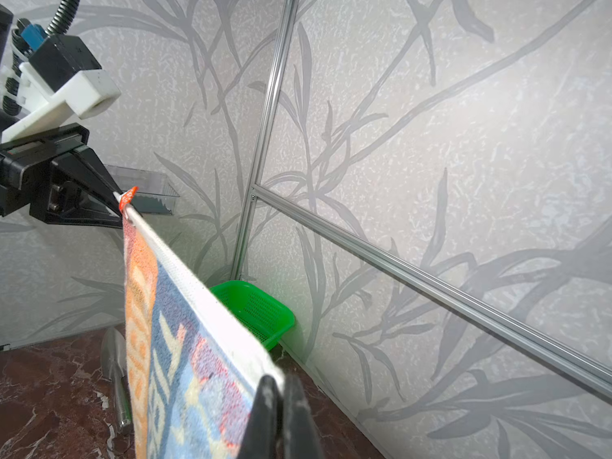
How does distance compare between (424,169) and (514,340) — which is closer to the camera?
(514,340)

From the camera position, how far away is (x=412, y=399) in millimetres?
639

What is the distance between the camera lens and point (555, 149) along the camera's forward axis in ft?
1.58

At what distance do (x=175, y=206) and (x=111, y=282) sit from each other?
28.6 centimetres

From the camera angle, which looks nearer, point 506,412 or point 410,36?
point 506,412

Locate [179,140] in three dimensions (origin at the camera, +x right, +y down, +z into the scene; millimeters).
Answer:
(-358, -235, 742)

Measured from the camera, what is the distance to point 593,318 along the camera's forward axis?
1.515 ft

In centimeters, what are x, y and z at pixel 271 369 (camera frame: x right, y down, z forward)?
(-1.3, 4.6, 9.6)

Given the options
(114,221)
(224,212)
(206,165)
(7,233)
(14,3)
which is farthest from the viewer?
(224,212)

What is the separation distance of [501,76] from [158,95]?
28.76 inches

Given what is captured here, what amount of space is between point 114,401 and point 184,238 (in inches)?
17.93

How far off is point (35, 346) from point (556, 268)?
1.06m

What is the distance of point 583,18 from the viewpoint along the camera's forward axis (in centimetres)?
45.8

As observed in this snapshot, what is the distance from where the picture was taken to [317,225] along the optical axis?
78.5 cm

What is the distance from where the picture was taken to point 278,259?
0.91 metres

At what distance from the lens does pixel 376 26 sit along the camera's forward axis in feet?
2.18

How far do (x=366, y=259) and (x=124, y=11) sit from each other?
0.76m

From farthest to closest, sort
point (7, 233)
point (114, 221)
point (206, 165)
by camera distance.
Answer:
1. point (206, 165)
2. point (7, 233)
3. point (114, 221)

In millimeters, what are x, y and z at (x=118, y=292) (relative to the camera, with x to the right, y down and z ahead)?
(-564, 178, 768)

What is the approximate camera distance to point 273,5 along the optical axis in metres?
0.80

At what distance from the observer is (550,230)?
49.1 centimetres

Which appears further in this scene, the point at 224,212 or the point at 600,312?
the point at 224,212

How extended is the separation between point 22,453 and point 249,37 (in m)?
1.00
